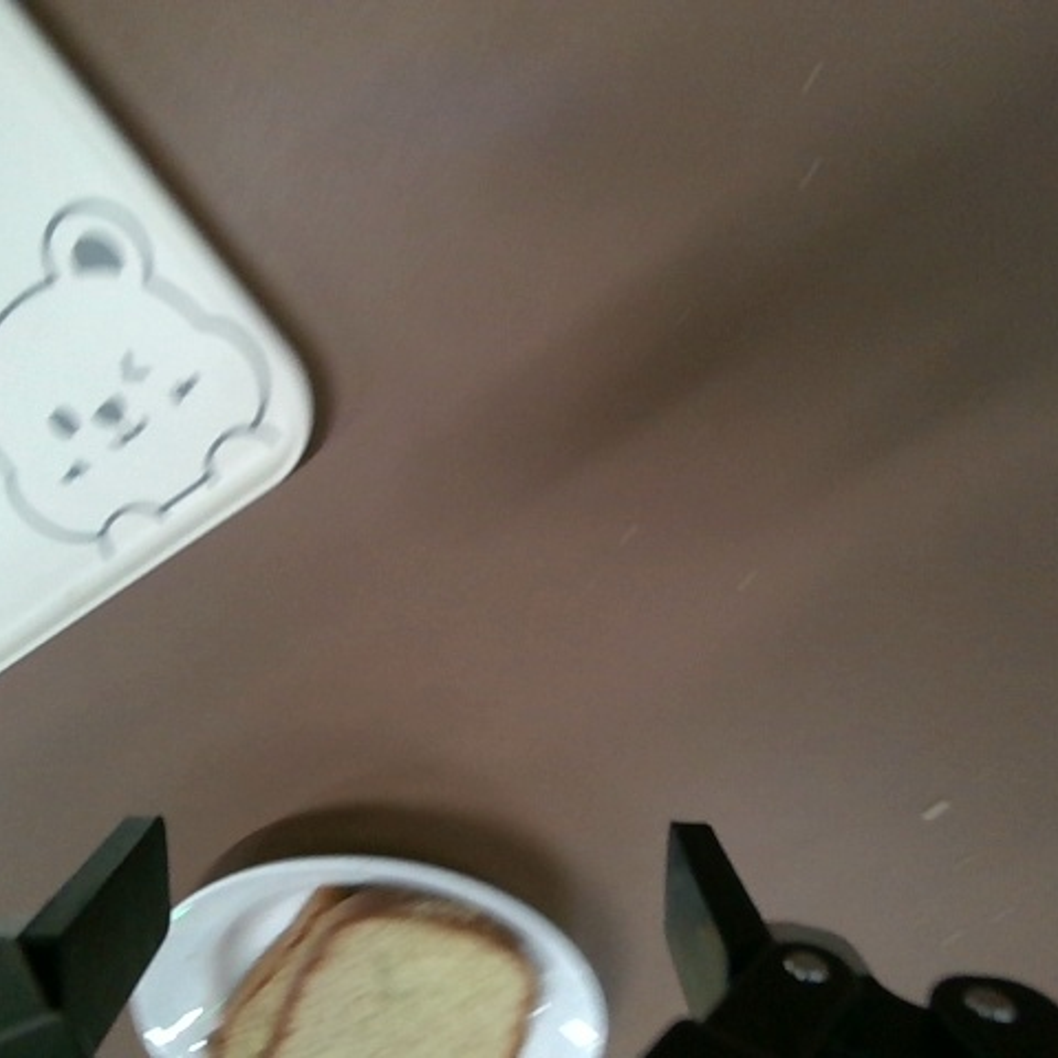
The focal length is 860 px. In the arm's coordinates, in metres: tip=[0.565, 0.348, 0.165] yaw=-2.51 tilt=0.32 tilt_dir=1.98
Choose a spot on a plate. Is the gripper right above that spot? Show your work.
Plate: pixel (212, 946)
Spot straight below the gripper: (479, 502)
Gap right in the image ≈ -0.132 m
Gap up in the image ≈ -0.227 m
Image right, in the arm's axes = (cos(yaw), sin(yaw)) = (cos(-2.51), sin(-2.51)) = (-0.807, -0.590)
Image up, in the arm's axes = (-sin(yaw), cos(yaw)) = (0.590, -0.807)
Move = gap right × image right + gap up × image up = -0.132 × (-0.807, -0.590) + (-0.227) × (0.590, -0.807) = (-0.027, 0.261) m
Goal = tip + move = (0.565, 0.348) + (-0.027, 0.261) = (0.538, 0.609) m
Length of the move = √((-0.027)² + 0.261²) = 0.262 m
Lined up (within 0.02 m)? 0.262 ≥ 0.02, so no
